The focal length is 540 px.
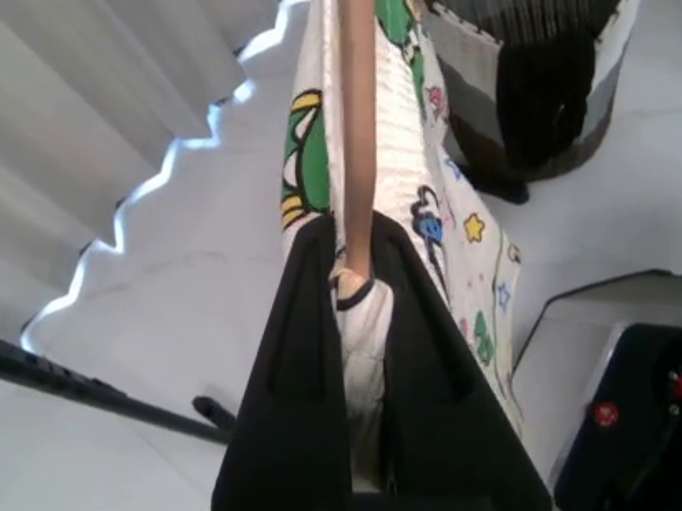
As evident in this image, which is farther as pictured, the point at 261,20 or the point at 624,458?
the point at 261,20

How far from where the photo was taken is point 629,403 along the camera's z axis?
0.721 meters

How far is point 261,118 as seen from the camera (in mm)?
1533

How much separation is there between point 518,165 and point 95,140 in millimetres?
962

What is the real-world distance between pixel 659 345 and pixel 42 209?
4.036ft

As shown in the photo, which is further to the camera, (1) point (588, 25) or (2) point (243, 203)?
(2) point (243, 203)

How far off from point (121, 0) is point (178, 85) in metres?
0.306

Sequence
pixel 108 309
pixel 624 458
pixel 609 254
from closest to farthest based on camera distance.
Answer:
1. pixel 624 458
2. pixel 609 254
3. pixel 108 309

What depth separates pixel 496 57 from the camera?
2.624 feet

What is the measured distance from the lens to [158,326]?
4.387 feet

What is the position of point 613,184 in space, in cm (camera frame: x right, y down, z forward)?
(53.9, -14.1, 111.3)

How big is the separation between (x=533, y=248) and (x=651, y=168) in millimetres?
273

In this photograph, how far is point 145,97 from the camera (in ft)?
4.341

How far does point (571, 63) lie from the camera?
725mm

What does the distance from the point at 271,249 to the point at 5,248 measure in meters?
0.610

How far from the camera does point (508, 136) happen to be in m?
0.828

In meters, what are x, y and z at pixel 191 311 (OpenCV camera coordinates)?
(-0.372, 0.138, 1.325)

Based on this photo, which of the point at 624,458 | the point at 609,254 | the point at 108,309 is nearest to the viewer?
the point at 624,458

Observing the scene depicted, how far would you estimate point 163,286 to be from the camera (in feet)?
4.540

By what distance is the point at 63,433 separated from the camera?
127.8 centimetres

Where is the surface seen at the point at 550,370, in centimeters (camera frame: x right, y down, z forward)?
(28.4, 15.7, 76.1)

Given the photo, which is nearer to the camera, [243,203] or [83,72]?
[83,72]

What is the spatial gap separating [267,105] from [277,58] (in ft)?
0.592
